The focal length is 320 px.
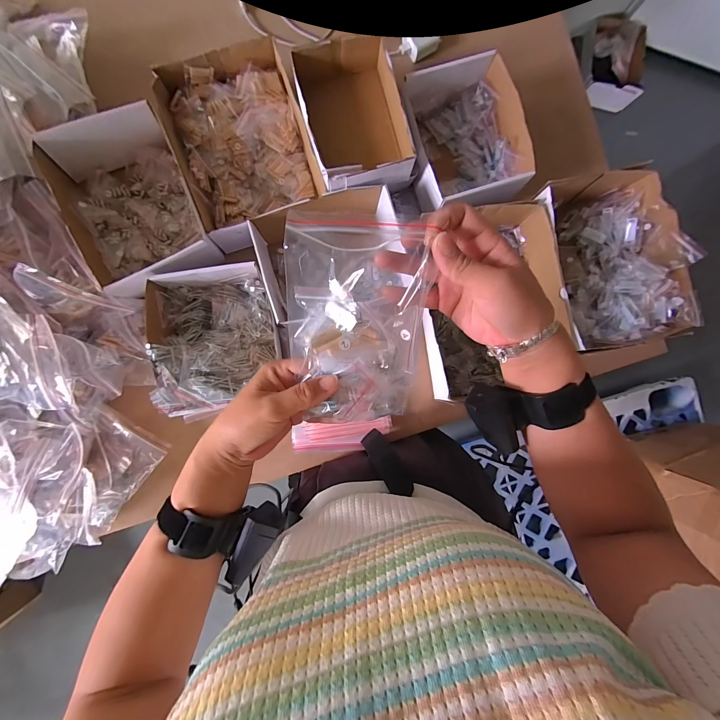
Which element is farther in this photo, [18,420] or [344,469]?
[18,420]

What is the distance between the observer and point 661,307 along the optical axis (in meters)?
0.530

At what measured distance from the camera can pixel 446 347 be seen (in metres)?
0.562

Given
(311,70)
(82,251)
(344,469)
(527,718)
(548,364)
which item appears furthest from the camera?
(311,70)

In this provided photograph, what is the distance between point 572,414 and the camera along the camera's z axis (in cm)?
26.8

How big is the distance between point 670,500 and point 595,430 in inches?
36.59

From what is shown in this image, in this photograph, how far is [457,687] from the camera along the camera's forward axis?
14.3 cm

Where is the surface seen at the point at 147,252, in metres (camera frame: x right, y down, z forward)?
(-0.371, -0.189, 0.553)

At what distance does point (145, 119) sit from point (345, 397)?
53.8 centimetres

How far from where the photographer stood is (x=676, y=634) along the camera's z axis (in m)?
0.181

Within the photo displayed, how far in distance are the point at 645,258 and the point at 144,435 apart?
0.917 m

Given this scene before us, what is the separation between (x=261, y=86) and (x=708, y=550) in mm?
1426

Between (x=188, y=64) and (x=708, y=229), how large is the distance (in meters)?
1.738

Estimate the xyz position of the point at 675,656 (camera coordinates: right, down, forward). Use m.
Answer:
(0.173, 0.162, 0.173)

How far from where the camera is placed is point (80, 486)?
0.492 metres

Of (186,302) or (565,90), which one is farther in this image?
(565,90)

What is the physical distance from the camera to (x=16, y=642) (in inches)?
51.82

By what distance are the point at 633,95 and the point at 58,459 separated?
6.849 ft

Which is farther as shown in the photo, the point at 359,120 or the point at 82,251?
the point at 359,120

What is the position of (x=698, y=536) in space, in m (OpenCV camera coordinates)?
(0.866, 0.452, 0.810)

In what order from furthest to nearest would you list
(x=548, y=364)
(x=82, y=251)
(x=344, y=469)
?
1. (x=82, y=251)
2. (x=344, y=469)
3. (x=548, y=364)

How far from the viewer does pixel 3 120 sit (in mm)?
446

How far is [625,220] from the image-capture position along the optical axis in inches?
22.30
